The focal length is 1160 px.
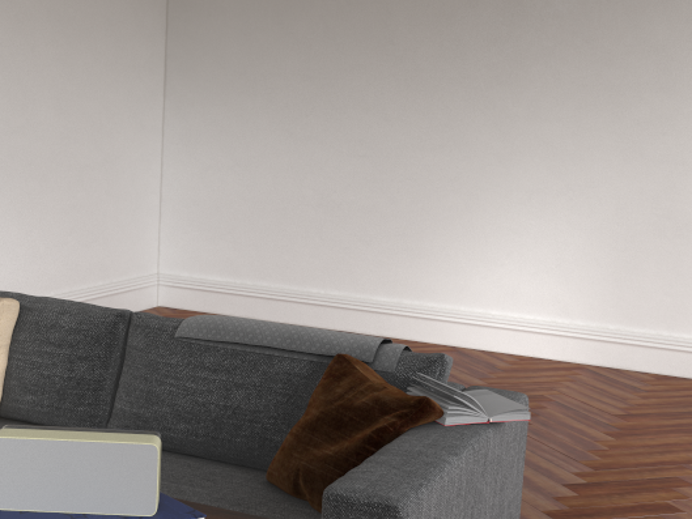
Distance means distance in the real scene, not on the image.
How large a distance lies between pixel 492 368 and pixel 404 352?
360cm

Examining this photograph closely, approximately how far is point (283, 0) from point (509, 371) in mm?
2920

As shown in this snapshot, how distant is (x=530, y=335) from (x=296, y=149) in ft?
6.56

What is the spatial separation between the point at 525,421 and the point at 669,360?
12.4 feet

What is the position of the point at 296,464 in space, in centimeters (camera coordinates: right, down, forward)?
(-14, 58, 326)

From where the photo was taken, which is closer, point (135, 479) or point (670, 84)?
point (135, 479)

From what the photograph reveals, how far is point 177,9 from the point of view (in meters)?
8.14

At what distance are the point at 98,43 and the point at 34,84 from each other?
73cm

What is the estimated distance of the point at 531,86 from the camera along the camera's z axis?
7.30 m

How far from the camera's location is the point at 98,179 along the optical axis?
24.8ft

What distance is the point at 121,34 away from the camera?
7.65m

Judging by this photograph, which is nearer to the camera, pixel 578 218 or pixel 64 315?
pixel 64 315

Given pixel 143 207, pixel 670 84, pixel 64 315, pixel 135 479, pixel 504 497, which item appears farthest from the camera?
pixel 143 207

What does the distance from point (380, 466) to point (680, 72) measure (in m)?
4.88

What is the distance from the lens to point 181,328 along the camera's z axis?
3740 millimetres

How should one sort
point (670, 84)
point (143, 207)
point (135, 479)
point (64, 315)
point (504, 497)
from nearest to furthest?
point (135, 479), point (504, 497), point (64, 315), point (670, 84), point (143, 207)

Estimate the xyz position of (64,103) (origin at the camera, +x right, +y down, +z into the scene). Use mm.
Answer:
(-1749, -970, 7135)

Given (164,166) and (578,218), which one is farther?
(164,166)

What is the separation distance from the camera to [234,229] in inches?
321

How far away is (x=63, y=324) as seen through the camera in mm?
3896

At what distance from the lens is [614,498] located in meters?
4.72

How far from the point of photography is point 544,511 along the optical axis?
4.49 metres

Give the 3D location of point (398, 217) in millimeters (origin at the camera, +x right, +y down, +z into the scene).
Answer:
(340, -274, 7699)
